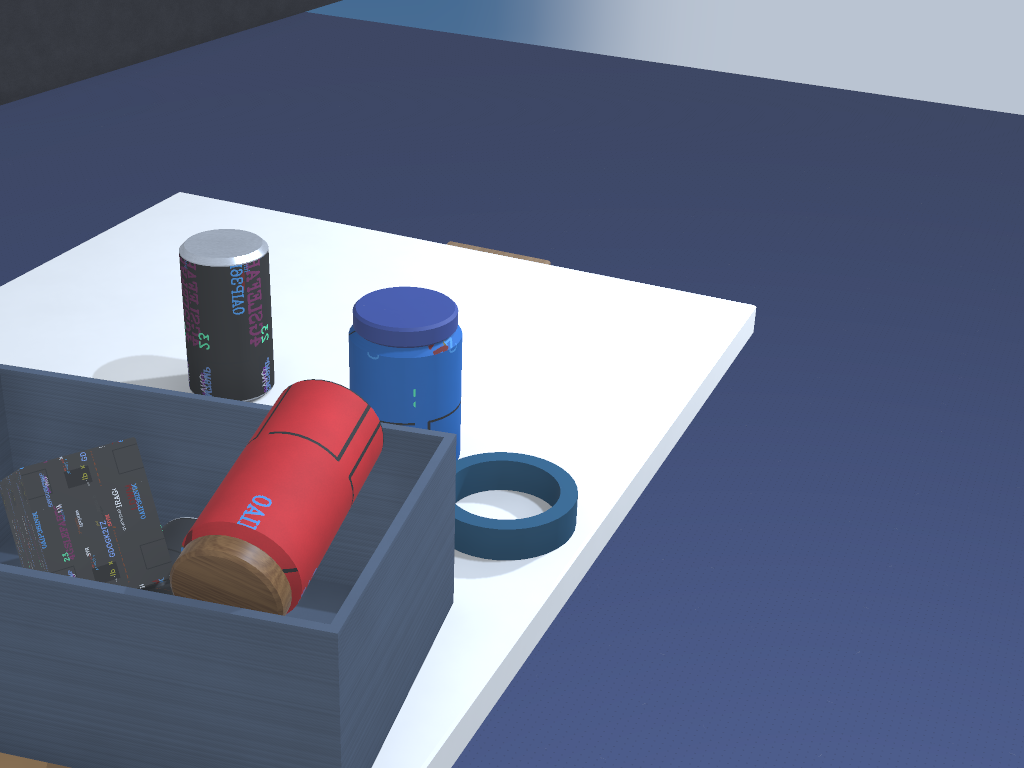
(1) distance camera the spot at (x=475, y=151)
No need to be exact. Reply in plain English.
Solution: I'd say 4304 mm.
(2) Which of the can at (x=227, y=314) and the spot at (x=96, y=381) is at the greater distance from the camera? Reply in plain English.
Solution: The can at (x=227, y=314) is the farther one.
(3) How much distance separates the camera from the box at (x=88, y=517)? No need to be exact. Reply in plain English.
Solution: Around 804 mm.
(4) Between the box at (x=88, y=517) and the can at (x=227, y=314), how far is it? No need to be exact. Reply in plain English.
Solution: Around 329 mm.
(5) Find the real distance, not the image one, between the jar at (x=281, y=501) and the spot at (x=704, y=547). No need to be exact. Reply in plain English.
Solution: My estimate is 1830 mm.
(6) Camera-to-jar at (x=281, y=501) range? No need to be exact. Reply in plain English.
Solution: Roughly 751 mm from the viewpoint.
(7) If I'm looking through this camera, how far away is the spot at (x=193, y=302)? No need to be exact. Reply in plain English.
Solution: Maybe 1111 mm.
